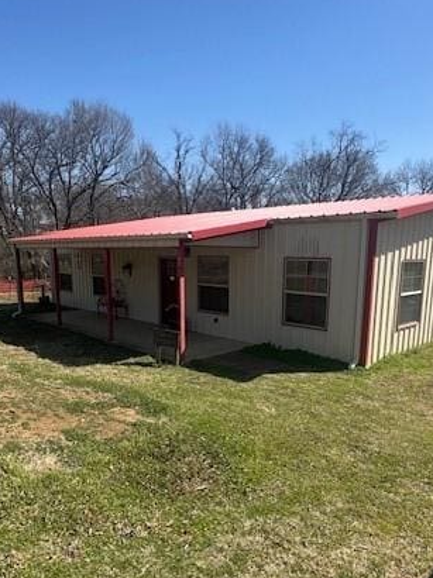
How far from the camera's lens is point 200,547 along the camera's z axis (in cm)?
321

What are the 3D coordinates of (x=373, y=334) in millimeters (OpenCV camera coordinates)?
(2856, 853, 8570)

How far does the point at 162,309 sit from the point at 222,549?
366 inches

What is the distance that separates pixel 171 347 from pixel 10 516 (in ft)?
18.5

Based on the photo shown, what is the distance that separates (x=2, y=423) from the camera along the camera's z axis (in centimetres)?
503

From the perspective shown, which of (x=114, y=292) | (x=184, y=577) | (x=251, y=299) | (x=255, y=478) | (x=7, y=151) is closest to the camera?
(x=184, y=577)

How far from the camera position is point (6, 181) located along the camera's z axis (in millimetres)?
33251

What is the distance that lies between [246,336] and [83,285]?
6.90 metres

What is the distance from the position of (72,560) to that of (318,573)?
1.65m

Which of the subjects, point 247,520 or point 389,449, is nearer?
point 247,520

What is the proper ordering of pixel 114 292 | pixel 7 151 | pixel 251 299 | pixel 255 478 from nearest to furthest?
pixel 255 478, pixel 251 299, pixel 114 292, pixel 7 151

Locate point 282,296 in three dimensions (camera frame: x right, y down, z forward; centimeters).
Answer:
(133, 18, 952)

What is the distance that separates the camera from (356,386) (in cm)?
737

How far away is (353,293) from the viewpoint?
8447 mm

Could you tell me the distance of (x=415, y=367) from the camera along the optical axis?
28.4 feet

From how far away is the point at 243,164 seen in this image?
4372cm

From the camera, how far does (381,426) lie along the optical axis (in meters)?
5.72

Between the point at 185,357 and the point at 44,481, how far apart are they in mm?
5174

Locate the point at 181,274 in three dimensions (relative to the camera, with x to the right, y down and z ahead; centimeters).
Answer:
(-60, -23, 815)

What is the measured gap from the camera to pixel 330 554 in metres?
3.17

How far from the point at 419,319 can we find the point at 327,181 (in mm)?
37875

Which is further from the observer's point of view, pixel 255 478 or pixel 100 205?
pixel 100 205

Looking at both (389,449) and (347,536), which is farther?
(389,449)
